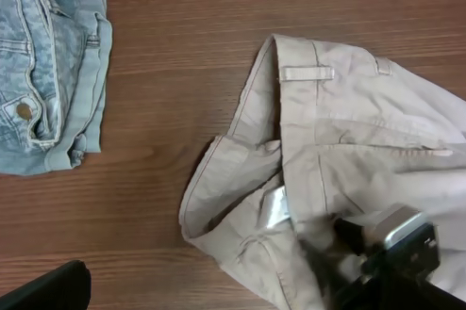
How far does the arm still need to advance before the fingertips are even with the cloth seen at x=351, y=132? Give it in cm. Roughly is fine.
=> about 26cm
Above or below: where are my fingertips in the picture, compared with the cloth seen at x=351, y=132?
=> below
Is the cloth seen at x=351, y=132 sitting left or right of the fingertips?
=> right
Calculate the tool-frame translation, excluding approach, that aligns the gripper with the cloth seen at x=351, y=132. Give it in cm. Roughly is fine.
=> right 13cm; down 4cm
